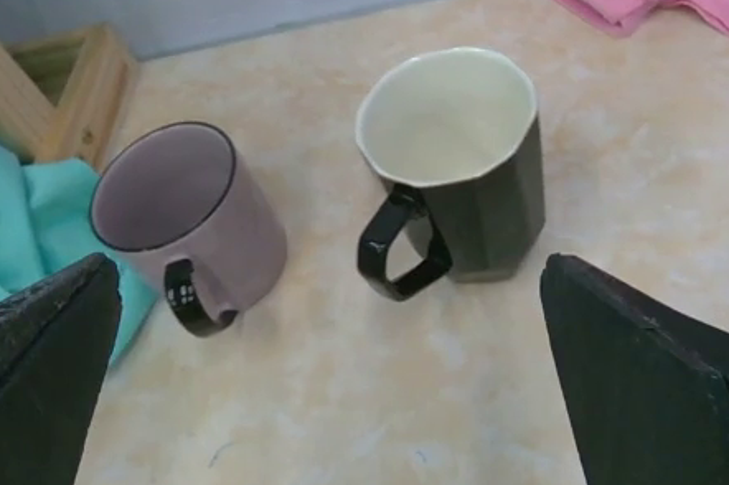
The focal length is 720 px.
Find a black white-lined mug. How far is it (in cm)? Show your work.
Pixel: (447, 113)
Opposite edges: (450, 50), (450, 276)
Apparent span = 276 - 50 = 226 px
True span ≈ 11.3 cm
Depth = focal length · true span / apparent span = 720 · 11.3 / 226 = 36.0 cm
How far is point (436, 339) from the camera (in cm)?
37.8
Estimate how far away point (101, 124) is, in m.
0.56
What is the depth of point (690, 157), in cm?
40.2
